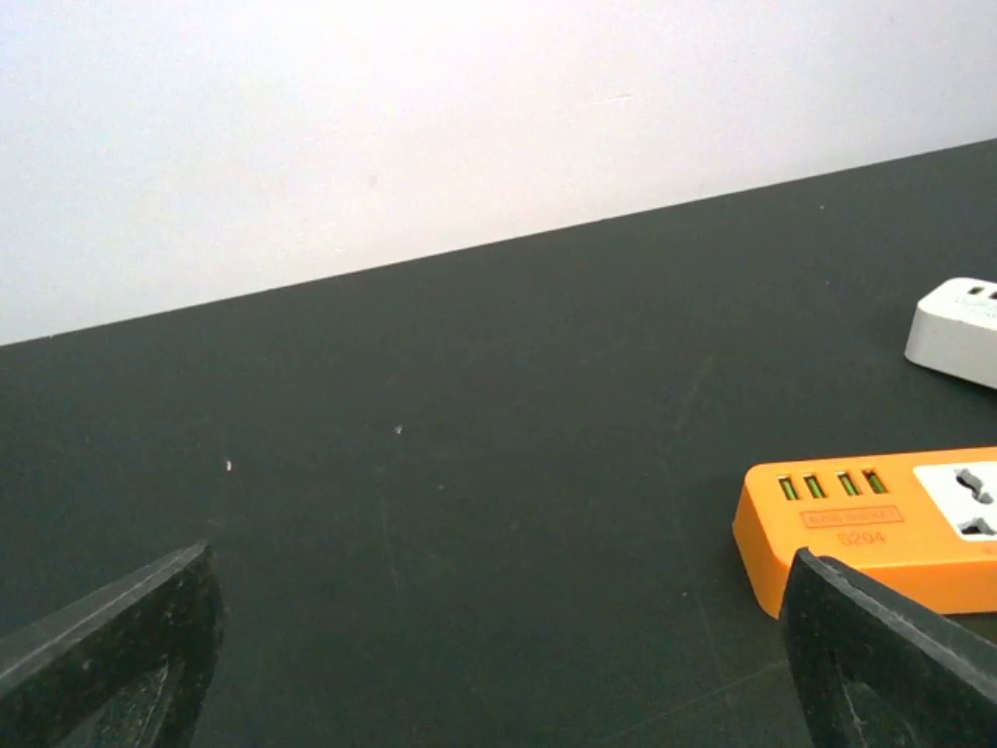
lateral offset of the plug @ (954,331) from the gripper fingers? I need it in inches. 8.8 inches right
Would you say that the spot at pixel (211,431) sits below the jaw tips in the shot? No
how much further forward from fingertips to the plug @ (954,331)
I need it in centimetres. Approximately 21.5 centimetres
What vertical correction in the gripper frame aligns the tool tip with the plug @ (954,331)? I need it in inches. 1.5 inches down
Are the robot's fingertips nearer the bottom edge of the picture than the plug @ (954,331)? Yes
